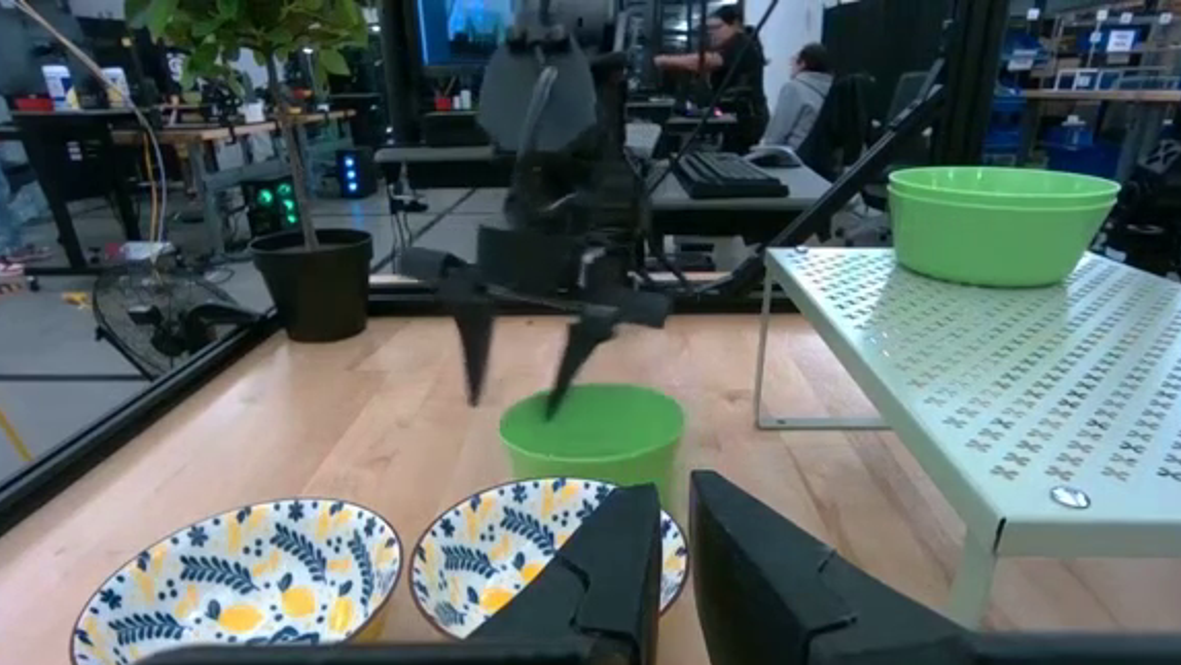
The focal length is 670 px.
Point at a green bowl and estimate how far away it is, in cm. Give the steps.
Position in the image: (980, 246)
Opposite edges: (994, 284), (1000, 208)
Size in pixels = √((1000 − 994)² + (284 − 208)²) = 76 px
Physical size ≈ 4.2 cm
Depth = focal length × physical size / size in pixels = 670 × 4.2 / 76 = 37.0 cm
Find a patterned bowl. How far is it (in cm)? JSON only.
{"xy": [272, 575], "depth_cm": 32.0}
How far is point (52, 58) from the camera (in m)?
3.492
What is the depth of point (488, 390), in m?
0.586
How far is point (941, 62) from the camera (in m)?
0.686
